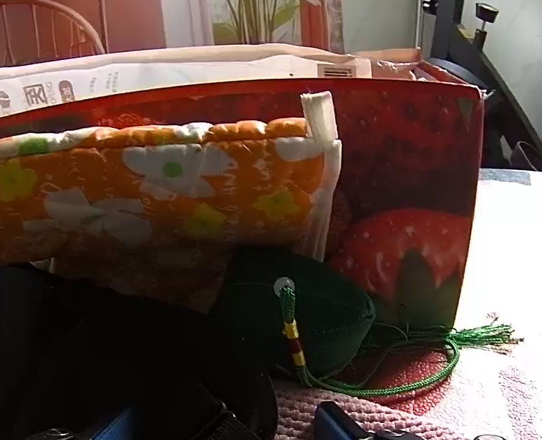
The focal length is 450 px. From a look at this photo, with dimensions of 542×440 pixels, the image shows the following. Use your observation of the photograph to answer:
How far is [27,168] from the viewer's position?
15.1 centimetres

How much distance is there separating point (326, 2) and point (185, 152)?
0.93 m

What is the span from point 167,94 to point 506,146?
3.198ft

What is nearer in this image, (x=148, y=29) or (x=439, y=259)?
(x=439, y=259)

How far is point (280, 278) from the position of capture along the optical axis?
17.5 cm

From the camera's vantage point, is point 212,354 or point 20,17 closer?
point 212,354

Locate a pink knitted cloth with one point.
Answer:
[367,426]

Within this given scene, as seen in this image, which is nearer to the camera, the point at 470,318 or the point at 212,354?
the point at 212,354

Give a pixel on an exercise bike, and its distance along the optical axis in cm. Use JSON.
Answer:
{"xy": [451, 14], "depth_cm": 98.1}

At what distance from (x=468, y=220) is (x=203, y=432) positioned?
0.16 metres

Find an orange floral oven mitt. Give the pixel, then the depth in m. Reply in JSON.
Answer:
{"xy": [100, 202], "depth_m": 0.167}

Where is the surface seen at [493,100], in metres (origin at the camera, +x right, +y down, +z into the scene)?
(0.508, -0.291, 0.926)

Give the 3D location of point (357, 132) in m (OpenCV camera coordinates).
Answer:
(0.039, -0.040, 0.197)

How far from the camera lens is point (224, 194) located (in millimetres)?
169

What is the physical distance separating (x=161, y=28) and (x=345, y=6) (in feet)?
2.29

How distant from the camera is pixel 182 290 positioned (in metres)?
0.22

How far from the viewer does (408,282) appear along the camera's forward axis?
222 millimetres

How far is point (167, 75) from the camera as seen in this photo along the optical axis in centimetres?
22.4

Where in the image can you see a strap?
(100,365)

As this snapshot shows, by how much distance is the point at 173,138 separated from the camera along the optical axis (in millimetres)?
154

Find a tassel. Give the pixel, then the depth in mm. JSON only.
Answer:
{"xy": [486, 337], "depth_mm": 229}

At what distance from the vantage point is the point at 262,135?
0.15m

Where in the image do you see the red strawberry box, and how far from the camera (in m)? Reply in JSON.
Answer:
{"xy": [416, 171], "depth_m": 0.200}
